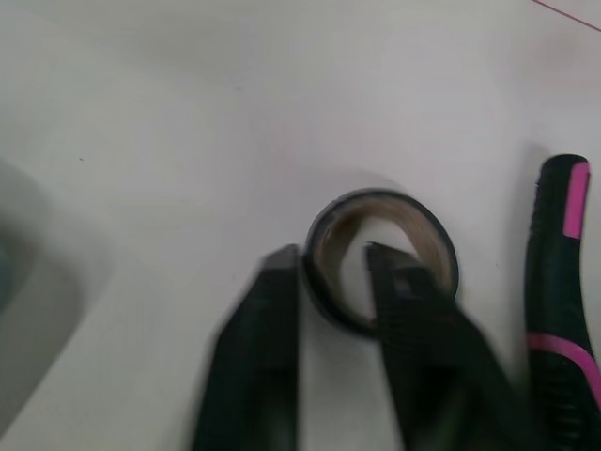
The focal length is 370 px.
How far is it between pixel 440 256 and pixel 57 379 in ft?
0.341

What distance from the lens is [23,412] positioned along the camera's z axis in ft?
0.285

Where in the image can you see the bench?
(142, 113)

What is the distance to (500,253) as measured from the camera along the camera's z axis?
0.109 metres

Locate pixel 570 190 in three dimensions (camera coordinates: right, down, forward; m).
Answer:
(0.083, -0.011, 0.109)

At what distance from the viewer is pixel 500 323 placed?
102 mm

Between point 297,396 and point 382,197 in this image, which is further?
point 382,197

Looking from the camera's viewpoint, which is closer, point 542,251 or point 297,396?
point 297,396

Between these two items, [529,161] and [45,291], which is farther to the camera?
[529,161]

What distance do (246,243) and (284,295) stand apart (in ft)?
0.110

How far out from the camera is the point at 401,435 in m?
0.066

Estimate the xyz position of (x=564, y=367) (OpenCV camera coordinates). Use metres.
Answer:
(0.068, 0.036, 0.091)

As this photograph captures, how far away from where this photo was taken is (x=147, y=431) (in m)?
0.087

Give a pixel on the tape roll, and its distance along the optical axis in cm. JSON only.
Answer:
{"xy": [432, 235], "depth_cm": 10.2}

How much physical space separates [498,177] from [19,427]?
14.8cm

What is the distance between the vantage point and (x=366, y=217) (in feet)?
0.347

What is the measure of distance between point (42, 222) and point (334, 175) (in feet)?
0.273

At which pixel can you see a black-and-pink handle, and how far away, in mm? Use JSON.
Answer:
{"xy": [557, 281], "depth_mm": 99}

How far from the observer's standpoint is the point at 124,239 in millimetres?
101

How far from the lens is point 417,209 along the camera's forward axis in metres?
0.103
